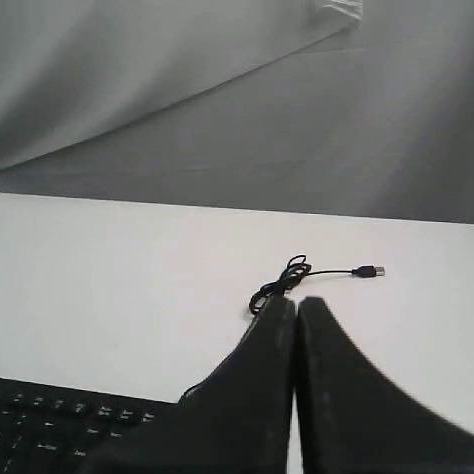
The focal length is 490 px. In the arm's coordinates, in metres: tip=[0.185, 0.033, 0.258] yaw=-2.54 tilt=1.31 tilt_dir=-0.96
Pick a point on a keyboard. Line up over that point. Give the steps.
Keyboard: pixel (33, 430)
Going straight down, the gripper lands: below the picture
Offset right in the picture ≈ -0.209 m
Offset up in the picture ≈ 0.147 m
Picture right, in the arm's axes = (cos(yaw), sin(yaw)) = (cos(-2.54), sin(-2.54)) = (-0.824, -0.566)
Picture up, in the arm's axes = (-sin(yaw), cos(yaw)) = (0.566, -0.824)
Move = offset right × picture right + offset up × picture up = -0.209 × (-0.824, -0.566) + 0.147 × (0.566, -0.824) = (0.255, -0.003) m
New position = tip + move = (0.185, 0.033) + (0.255, -0.003) = (0.440, 0.030) m
Length of the move = √(0.255² + (-0.003)²) = 0.255 m
Lined up before moving (within 0.02 m)? 0.255 ≥ 0.02, so no
